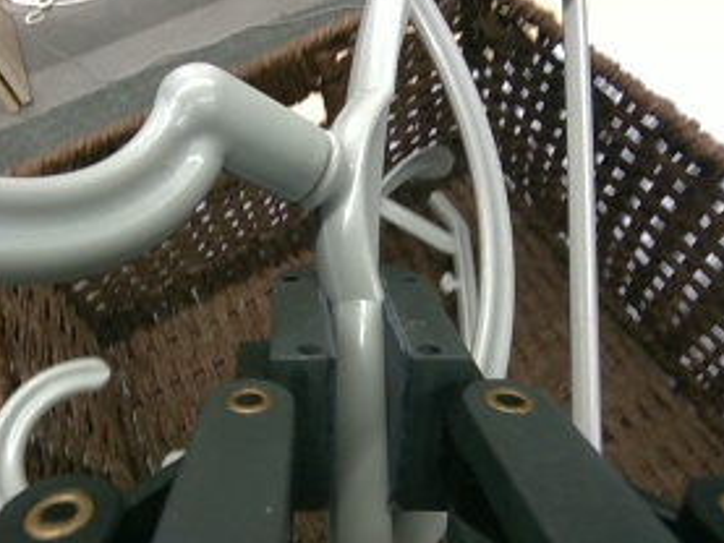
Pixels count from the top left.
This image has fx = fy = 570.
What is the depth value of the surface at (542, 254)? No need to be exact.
about 32 cm
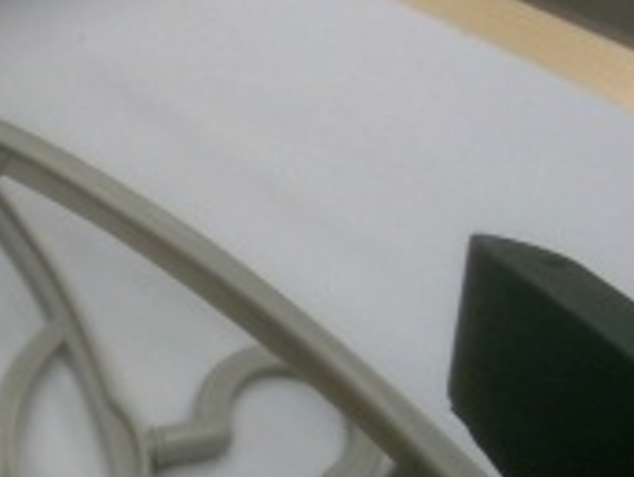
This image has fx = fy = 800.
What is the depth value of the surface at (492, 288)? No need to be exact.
about 10 cm
